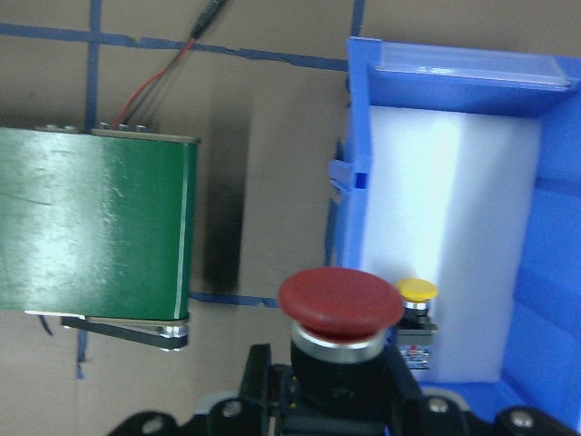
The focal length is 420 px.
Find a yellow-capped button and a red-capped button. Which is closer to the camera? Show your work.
Yellow-capped button: pixel (414, 290), depth ≈ 37.5 cm
Red-capped button: pixel (339, 303), depth ≈ 13.2 cm
Comparison: 13.2 < 37.5
Closer: red-capped button
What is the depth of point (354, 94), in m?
0.305
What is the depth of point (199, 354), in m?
0.440
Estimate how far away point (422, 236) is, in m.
0.390
